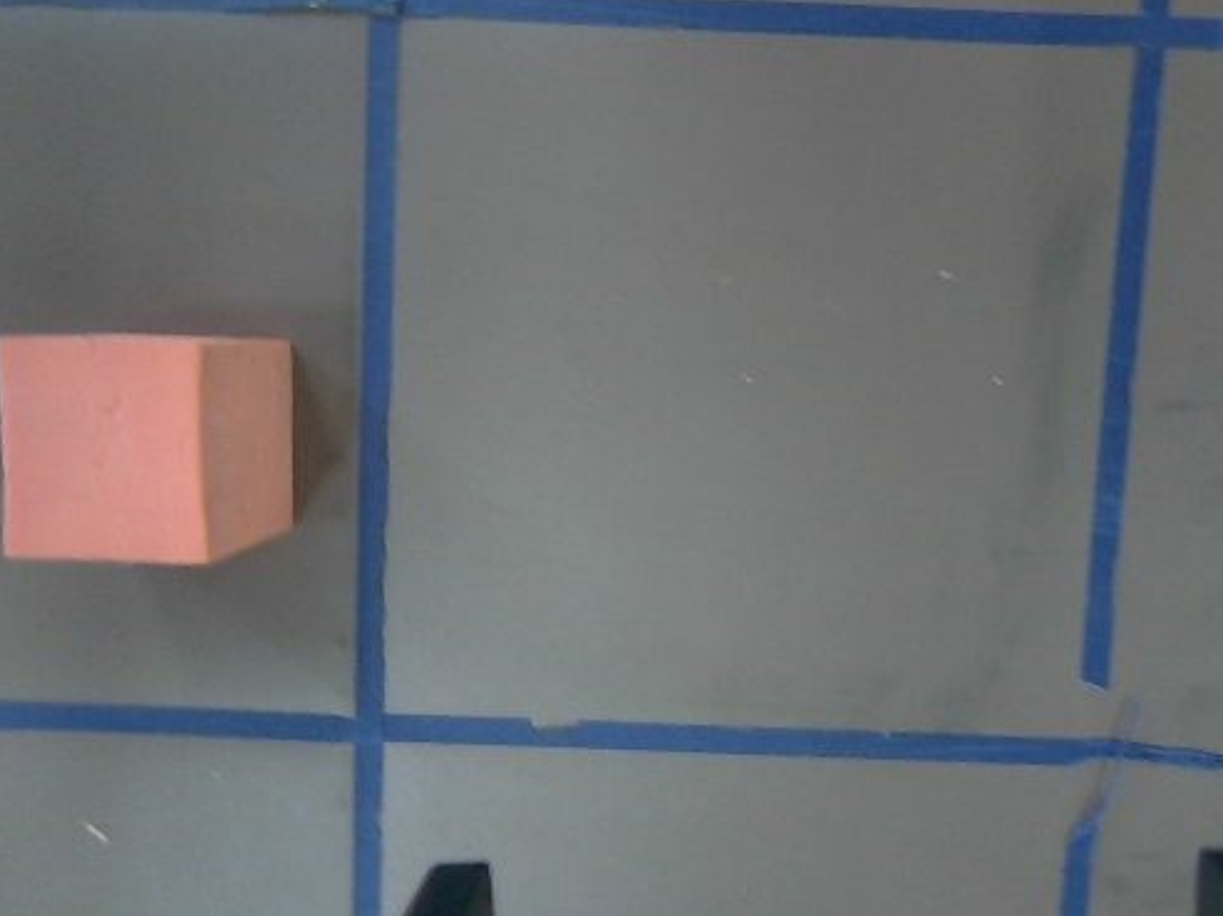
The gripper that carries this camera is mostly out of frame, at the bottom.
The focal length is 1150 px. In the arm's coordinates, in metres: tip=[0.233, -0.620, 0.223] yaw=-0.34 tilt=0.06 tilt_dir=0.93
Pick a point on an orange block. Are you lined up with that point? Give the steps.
Orange block: pixel (147, 445)
Spot straight below the gripper: (782, 607)
Offset right in the picture: about -0.176 m
Offset up in the picture: about 0.061 m
Picture right, in the arm's axes = (cos(yaw), sin(yaw)) = (cos(-0.34), sin(-0.34)) = (0.943, -0.333)
Picture up, in the arm's axes = (-sin(yaw), cos(yaw)) = (0.333, 0.943)
Move = offset right * picture right + offset up * picture up = -0.176 * (0.943, -0.333) + 0.061 * (0.333, 0.943) = (-0.146, 0.116) m
Target = tip + move = (0.233, -0.620) + (-0.146, 0.116) = (0.087, -0.504) m
Length of the move = sqrt((-0.146)^2 + 0.116^2) = 0.186 m
Lined up (within 0.02 m)? 0.186 >= 0.02, so no
